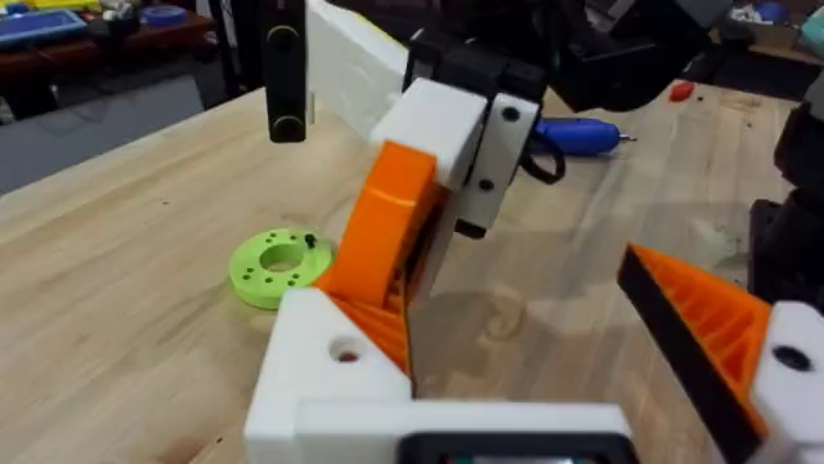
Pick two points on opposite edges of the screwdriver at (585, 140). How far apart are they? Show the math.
Physical span ≈ 4.7 cm
Endpoints: (585, 119), (585, 156)
Span in pixels = 156 - 119 = 37 px
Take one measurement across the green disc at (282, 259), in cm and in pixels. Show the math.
Physical span ≈ 8.5 cm
Endpoints: (237, 291), (317, 236)
Span in pixels = sqrt((317 - 237)^2 + (291 - 236)^2) = 97 px
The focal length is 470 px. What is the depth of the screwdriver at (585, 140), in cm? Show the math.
Distance from the camera = focal length * physical span / span in pixels = 470 * 4.7 / 37 = 59.7 cm
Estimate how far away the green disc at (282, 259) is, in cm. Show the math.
Distance from the camera = focal length * physical span / span in pixels = 470 * 8.5 / 97 = 41.2 cm
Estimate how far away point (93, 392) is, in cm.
32.4
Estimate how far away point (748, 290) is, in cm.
41.8
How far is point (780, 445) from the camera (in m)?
0.099
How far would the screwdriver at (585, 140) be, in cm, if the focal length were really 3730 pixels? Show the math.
Distance from the camera = focal length * physical span / span in pixels = 3730 * 4.7 / 37 = 473.8 cm
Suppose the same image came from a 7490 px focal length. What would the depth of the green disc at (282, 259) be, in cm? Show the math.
Distance from the camera = focal length * physical span / span in pixels = 7490 * 8.5 / 97 = 656.3 cm
